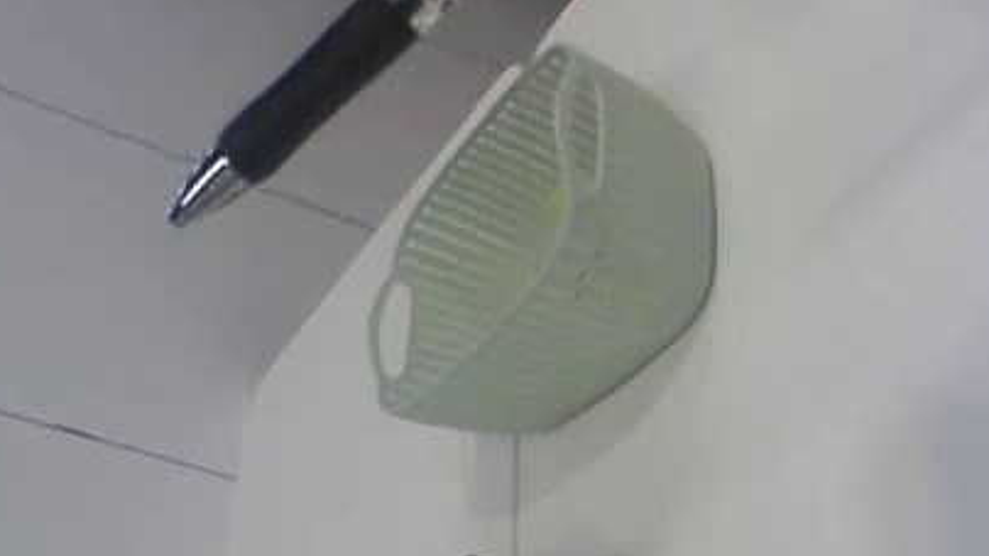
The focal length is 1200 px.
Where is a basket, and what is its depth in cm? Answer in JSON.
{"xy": [552, 263], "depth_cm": 54.5}
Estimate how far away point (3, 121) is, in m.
1.367
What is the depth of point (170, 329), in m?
1.346
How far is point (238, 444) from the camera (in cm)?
131.8
